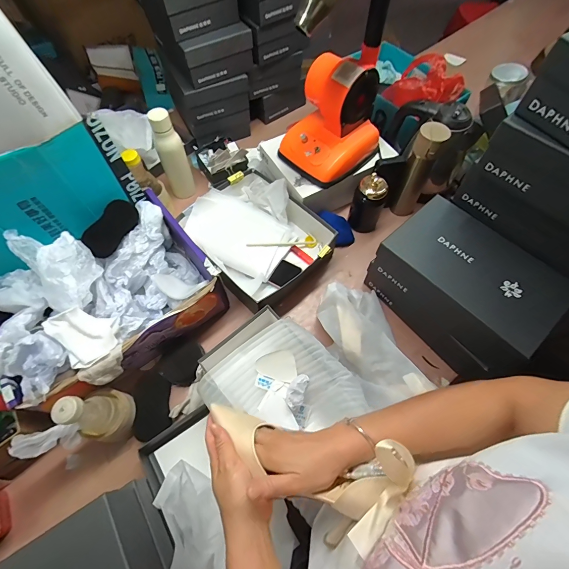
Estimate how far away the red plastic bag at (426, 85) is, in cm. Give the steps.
Opposite edges: (384, 90), (464, 89)
Real span: about 21.3 cm
Apparent span = sqrt((464 - 384)^2 + (90 - 89)^2) = 80 px
Focal length: about 320 px
Depth = focal length * real span / apparent span = 320 * 21.3 / 80 = 85.2 cm
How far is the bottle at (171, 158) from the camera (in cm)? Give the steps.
Opposite edges: (154, 107), (189, 197)
Real span: about 24.6 cm
Apparent span = sqrt((189 - 154)^2 + (197 - 107)^2) = 97 px
Depth = focal length * real span / apparent span = 320 * 24.6 / 97 = 81.2 cm
